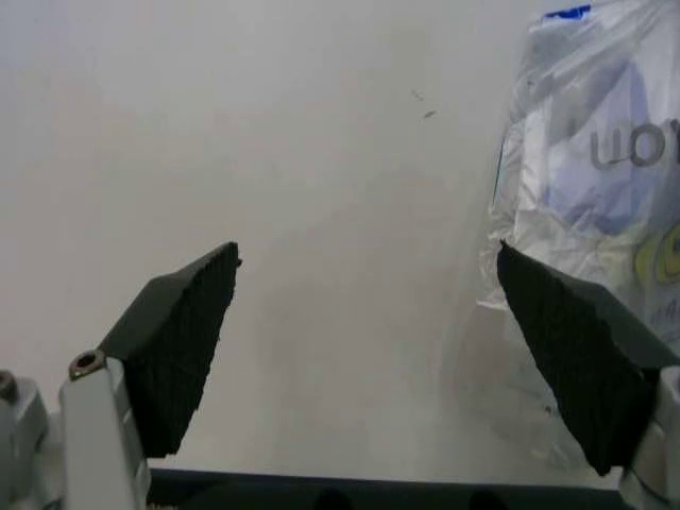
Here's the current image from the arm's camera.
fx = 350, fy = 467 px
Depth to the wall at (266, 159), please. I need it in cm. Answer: ~36 cm.
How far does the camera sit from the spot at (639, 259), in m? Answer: ~0.32 m.
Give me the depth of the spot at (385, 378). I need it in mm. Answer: ~451 mm.
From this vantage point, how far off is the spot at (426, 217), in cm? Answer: ~39 cm.
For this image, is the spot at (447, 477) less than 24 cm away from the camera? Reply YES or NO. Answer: NO.
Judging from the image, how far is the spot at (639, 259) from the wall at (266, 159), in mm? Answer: ~368 mm.
